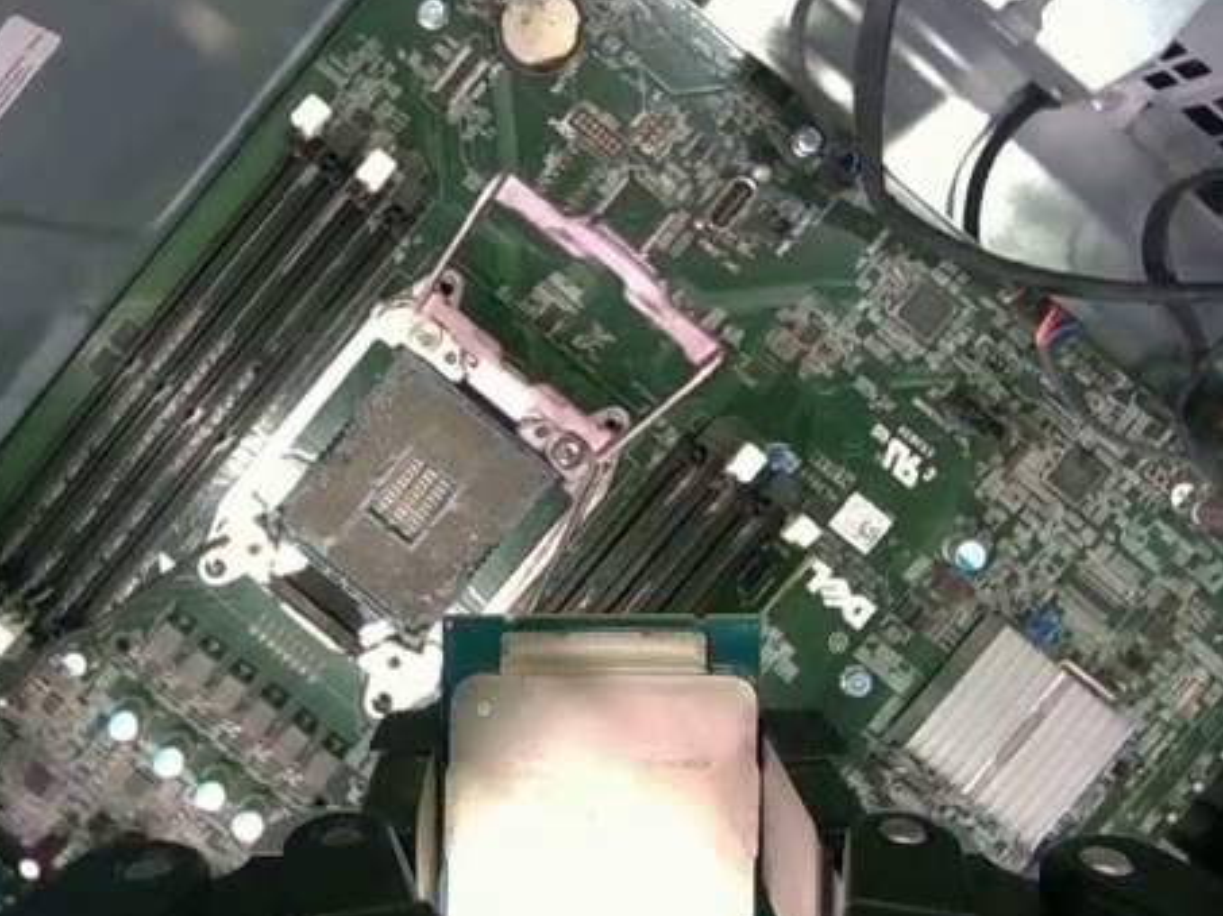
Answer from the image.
The width across the finned silver heatsink at (1008, 722) works out to 48 mm.
The camera is separated from the finned silver heatsink at (1008, 722) by 271 mm.
